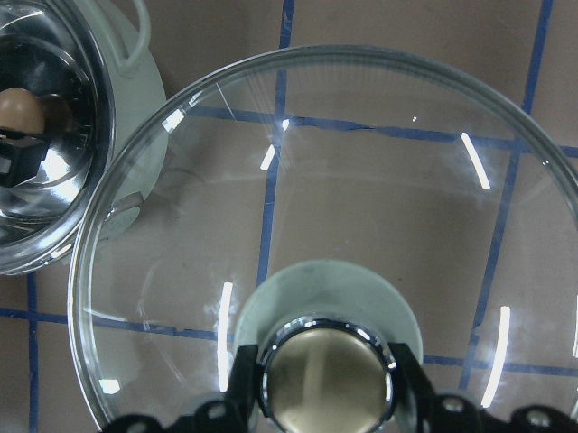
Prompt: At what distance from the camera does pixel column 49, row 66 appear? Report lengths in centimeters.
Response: It's about 36.3 centimeters away.

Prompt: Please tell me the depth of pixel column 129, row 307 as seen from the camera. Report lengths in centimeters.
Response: The camera is 39.4 centimeters from pixel column 129, row 307.

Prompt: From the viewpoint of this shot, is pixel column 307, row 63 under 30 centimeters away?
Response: Yes.

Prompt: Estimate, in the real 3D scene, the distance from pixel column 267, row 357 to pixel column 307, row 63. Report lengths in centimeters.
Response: 12.9 centimeters

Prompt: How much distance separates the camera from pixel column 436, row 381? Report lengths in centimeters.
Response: Estimated at 45.1 centimeters.

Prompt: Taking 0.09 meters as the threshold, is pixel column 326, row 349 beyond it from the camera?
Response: Yes.

